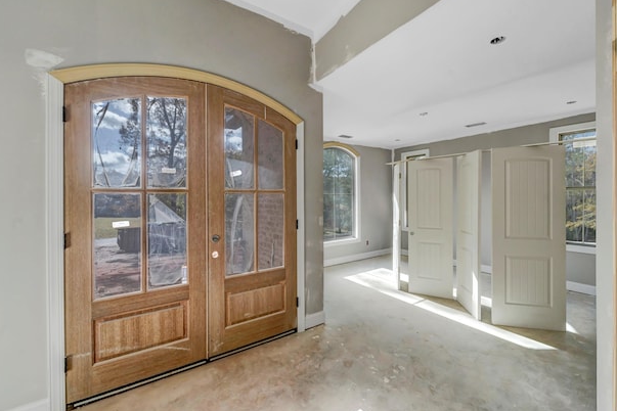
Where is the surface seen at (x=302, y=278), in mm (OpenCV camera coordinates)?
(-56, 732, 2655)

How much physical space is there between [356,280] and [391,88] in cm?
292

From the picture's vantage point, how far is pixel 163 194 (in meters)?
2.00

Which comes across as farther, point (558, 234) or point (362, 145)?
point (362, 145)

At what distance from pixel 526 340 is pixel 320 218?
2.26 meters

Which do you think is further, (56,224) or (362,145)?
(362,145)

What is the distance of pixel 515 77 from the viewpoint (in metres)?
2.45

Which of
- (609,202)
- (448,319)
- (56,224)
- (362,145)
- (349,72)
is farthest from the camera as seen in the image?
(362,145)

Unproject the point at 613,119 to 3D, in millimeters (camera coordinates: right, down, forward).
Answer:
(972, -274, 826)

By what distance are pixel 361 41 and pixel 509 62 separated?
4.12 feet

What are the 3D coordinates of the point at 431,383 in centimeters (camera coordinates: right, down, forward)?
(89, 128, 188)

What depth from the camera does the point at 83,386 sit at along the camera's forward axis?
175 cm

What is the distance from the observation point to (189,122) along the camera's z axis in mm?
2069

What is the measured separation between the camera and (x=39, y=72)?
64.3 inches

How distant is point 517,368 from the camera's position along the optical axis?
6.71 feet

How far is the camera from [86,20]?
68.8 inches

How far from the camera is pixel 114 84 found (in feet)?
6.04

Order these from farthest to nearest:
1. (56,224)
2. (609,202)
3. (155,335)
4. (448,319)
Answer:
(448,319) > (155,335) > (56,224) > (609,202)

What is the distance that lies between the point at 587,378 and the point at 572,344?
0.60 m

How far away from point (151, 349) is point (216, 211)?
1098mm

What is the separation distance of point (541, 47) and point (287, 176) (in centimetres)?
222

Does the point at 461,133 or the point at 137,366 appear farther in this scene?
the point at 461,133

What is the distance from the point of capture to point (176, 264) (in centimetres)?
205
